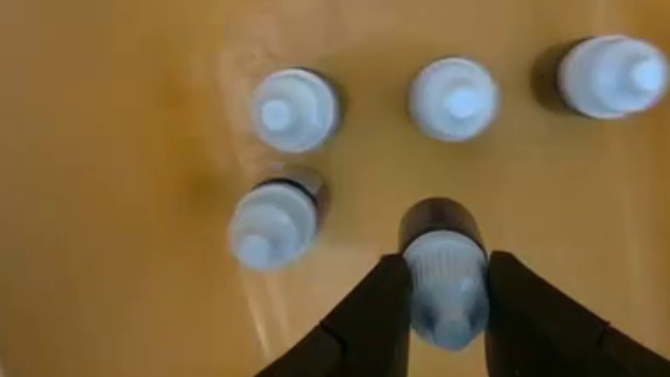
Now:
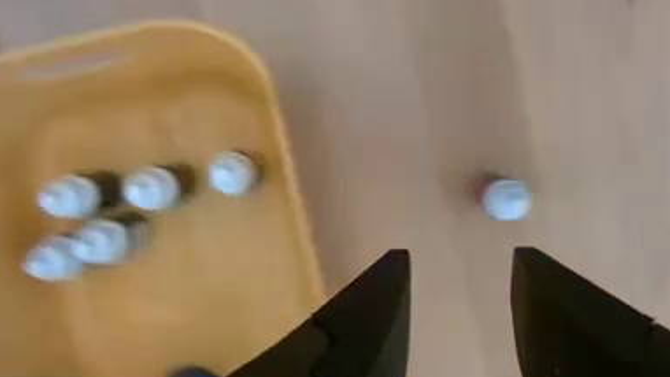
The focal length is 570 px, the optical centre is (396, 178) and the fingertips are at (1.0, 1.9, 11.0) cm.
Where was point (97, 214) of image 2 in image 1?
[327, 146]
